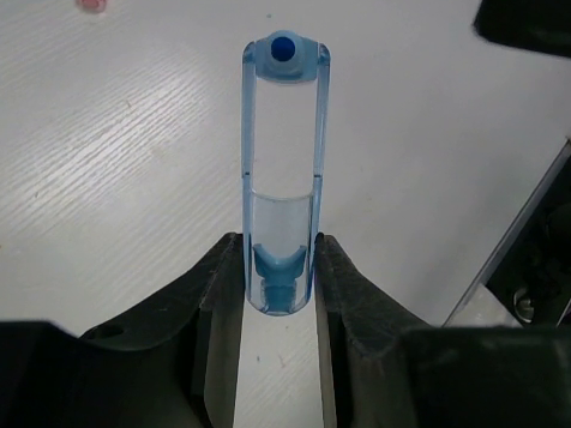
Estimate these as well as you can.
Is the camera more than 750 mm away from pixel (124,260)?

no

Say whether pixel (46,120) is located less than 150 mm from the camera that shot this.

no

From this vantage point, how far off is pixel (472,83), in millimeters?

about 449 mm

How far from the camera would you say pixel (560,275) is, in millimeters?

about 416 mm

